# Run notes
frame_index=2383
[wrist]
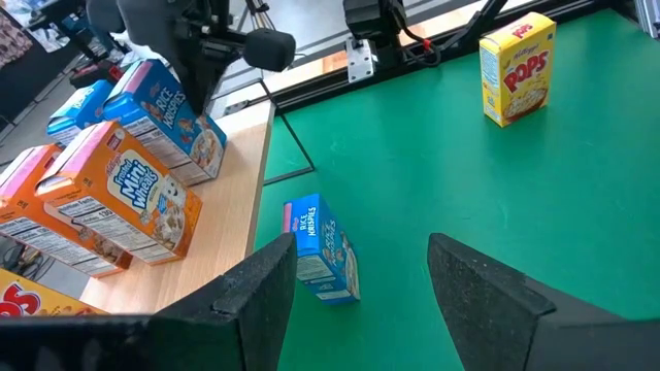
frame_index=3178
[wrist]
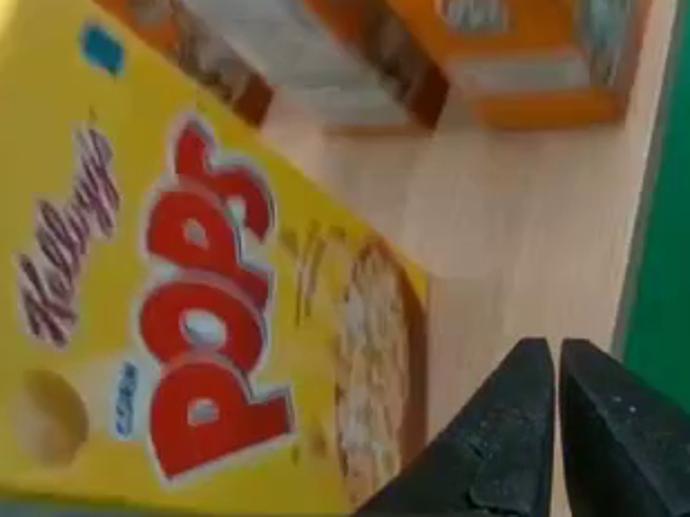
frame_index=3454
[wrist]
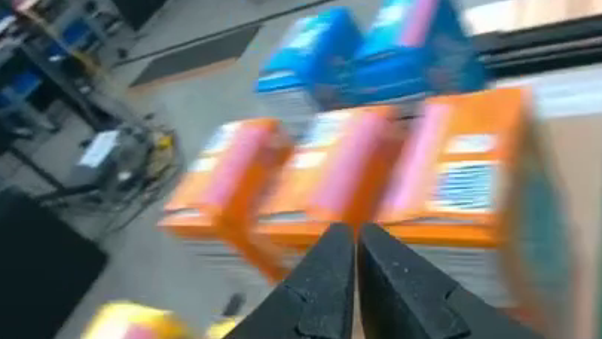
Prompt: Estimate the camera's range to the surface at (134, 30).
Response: ~5.25 m

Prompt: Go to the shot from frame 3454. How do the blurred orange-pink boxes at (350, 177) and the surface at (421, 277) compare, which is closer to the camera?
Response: The surface at (421, 277)

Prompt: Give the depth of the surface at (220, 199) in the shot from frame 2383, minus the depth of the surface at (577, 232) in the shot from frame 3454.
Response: 0.10 m

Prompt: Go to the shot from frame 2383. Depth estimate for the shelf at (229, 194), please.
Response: ~0.36 m

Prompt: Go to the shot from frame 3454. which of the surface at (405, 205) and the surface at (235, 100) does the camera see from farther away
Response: The surface at (235, 100)

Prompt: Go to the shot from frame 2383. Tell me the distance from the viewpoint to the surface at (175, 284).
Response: ~0.30 m

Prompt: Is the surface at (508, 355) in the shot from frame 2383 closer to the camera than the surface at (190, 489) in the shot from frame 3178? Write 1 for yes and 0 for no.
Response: 1

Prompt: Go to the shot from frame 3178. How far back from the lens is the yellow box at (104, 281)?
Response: ~0.11 m

